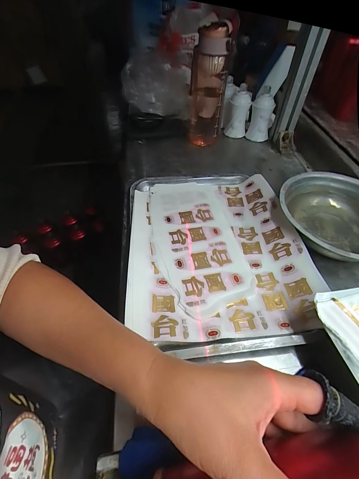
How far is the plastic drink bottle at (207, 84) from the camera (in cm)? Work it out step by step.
Endpoints: (216, 21), (199, 146)
Actual span ≈ 28.6 cm
Span in pixels = √((216 − 199)² + (146 − 21)²) = 126 px
Focal length ≈ 240 px
Distance = focal length × actual span ÷ span in pixels = 240 × 28.6 ÷ 126 = 54.5 cm
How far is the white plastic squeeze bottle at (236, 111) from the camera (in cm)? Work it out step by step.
Endpoints: (245, 83), (233, 138)
Actual span ≈ 14.5 cm
Span in pixels = √((245 − 233)² + (138 − 83)²) = 56 px
Distance = focal length × actual span ÷ span in pixels = 240 × 14.5 ÷ 56 = 62.1 cm
